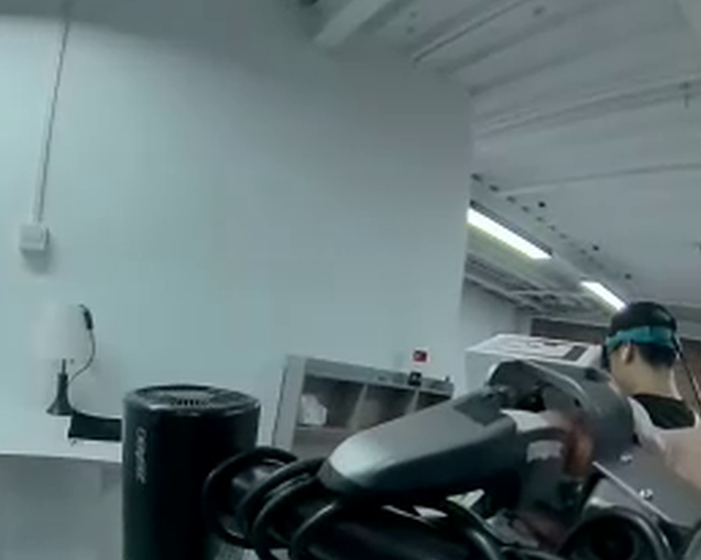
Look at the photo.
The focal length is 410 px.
Nearer to camera: the spot at pixel (289,131), or the spot at pixel (23,316)? Tell me briefly. Answer: the spot at pixel (23,316)
Compute the depth of the spot at pixel (379,267) in camera coordinates. A rough figure will do. Tell me briefly. Answer: Roughly 2.0 m from the viewpoint.
How far is the spot at pixel (308,360) from where the picture was taken? A rough figure will do. Tell me briefly. Answer: Maybe 1.6 m.
which one closer to camera, the spot at pixel (278,281) or the spot at pixel (389,308)? Tell me briefly. Answer: The spot at pixel (278,281), I think.
what depth is the spot at pixel (430,292) at
A rough figure will do. Tell me briefly. Answer: Somewhere near 2.2 m.
How far would I have to move to get from the spot at pixel (308,360) to the spot at pixel (23,316) in a straight line? A rough figure will do. Answer in a sentence. Answer: I'd say 1.0 m.
Please compute the straight-line distance between the spot at pixel (289,131) and the spot at pixel (278,281). A rough figure will do. Tell me briefly. Answer: Looks like 0.6 m.
